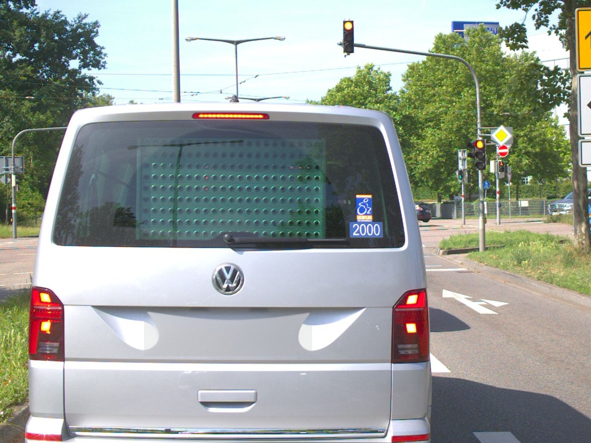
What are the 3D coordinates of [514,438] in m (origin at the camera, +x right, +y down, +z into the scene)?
(1.41, 1.39, 8.14)

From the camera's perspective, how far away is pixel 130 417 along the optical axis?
5.38m

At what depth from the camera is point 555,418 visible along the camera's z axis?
9.07m

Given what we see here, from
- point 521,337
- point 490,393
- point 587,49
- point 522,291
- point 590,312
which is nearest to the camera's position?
point 490,393

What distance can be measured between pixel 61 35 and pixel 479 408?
7319cm

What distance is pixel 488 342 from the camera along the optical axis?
45.7 feet

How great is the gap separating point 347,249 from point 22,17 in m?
75.3

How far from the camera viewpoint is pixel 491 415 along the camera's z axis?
8954 mm

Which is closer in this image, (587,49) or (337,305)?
(337,305)

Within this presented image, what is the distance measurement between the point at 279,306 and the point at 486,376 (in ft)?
19.6

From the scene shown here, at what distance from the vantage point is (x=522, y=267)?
2590 centimetres

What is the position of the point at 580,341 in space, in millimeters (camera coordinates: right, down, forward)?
(3131, 1306, 13881)

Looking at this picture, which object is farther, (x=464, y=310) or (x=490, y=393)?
(x=464, y=310)

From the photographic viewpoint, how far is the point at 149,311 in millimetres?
5394

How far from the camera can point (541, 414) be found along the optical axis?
30.1 feet

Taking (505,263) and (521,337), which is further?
(505,263)

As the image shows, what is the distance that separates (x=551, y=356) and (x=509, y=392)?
7.76 ft

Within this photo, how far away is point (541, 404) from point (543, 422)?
93cm

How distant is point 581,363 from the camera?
1197 cm

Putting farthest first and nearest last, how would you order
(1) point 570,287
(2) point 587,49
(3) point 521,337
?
(2) point 587,49, (1) point 570,287, (3) point 521,337

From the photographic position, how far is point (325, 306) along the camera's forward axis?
5675 mm

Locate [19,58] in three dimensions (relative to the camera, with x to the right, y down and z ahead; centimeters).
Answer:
(-1665, -978, 7626)

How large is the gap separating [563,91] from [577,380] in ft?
56.4
